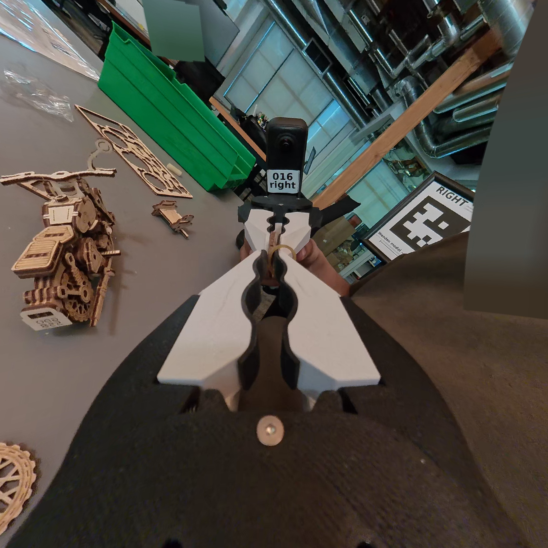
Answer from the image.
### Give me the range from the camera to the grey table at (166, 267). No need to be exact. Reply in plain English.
The camera sees the grey table at (166, 267) at a depth of 242 mm.

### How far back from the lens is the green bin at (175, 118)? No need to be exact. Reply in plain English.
The range from the camera to the green bin at (175, 118) is 429 mm.

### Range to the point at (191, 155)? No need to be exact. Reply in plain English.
The point at (191, 155) has a depth from the camera of 456 mm.

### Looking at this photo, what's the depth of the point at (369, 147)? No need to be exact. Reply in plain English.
The distance between the lens and the point at (369, 147) is 2518 mm.

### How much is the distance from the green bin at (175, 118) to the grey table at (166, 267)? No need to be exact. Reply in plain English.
As the crow flies, the green bin at (175, 118) to the grey table at (166, 267) is 346 mm.

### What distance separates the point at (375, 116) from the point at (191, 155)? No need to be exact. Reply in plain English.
In the real scene, the point at (375, 116) and the point at (191, 155) are separated by 5832 mm, point to point.

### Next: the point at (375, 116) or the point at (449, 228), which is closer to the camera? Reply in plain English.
In the depth comparison of the point at (375, 116) and the point at (449, 228), the closer one is the point at (449, 228).

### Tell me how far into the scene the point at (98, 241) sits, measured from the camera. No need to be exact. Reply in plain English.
The range from the camera to the point at (98, 241) is 161 mm.

